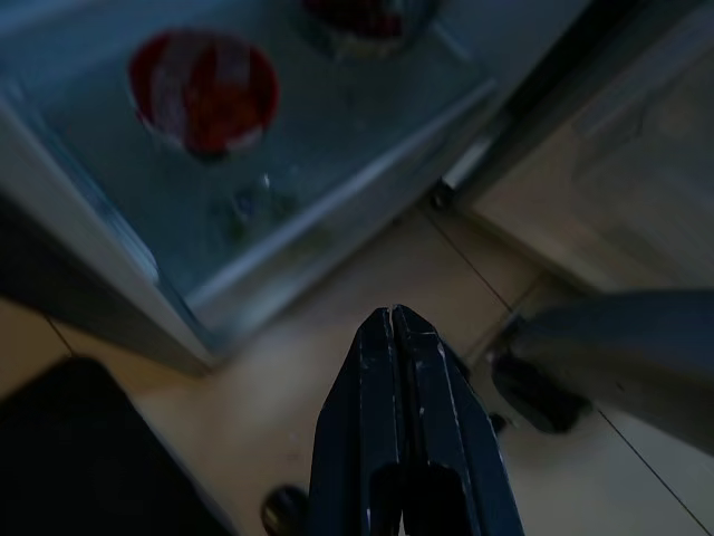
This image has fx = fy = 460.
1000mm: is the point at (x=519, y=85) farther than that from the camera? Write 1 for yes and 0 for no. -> 0
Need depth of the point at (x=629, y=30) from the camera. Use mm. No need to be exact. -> 382mm
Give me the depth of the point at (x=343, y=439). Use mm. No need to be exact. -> 70mm
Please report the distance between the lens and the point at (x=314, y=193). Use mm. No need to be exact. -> 430mm
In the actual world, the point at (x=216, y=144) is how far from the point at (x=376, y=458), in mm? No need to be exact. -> 309mm
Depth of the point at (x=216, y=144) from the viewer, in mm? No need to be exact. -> 330mm
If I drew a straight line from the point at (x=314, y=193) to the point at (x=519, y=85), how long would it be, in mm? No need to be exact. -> 260mm
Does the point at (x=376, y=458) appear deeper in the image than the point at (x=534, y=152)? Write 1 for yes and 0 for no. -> 0
